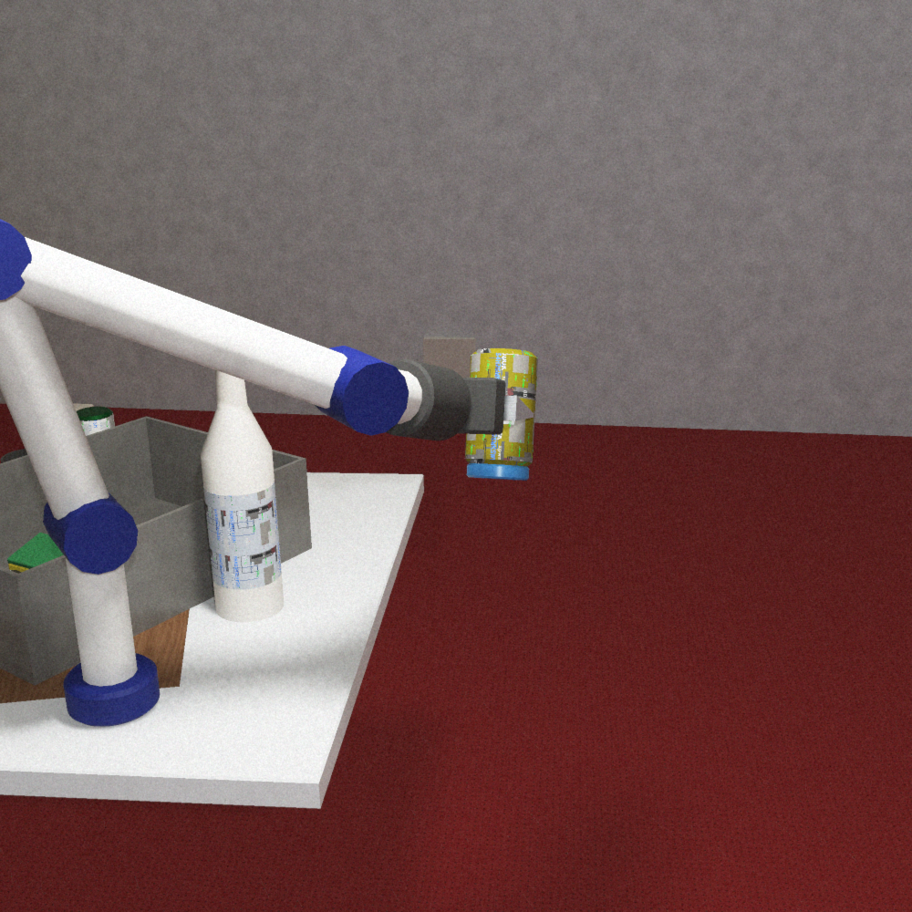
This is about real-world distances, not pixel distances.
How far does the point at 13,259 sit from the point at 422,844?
1.57 meters

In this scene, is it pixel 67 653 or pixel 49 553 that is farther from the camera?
pixel 49 553

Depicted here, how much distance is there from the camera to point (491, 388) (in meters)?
1.16

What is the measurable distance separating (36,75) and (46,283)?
3900mm

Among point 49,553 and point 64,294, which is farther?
point 49,553

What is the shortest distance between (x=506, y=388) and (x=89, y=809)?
1.52 metres

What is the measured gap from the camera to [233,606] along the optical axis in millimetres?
1284

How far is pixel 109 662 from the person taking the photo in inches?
43.04

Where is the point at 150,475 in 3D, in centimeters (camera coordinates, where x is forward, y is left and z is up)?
(161.9, 42.1, -2.7)

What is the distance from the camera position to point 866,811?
7.431 feet

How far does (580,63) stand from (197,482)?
2.96m

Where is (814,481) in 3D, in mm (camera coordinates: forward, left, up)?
(3901, -1194, -83)

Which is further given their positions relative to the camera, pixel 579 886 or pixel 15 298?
pixel 579 886

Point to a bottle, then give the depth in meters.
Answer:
[241,509], 1.244 meters

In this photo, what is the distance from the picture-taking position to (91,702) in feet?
3.56

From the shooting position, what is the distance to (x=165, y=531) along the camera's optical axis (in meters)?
1.27

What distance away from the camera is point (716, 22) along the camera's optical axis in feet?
12.93

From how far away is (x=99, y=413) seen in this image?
156.9cm
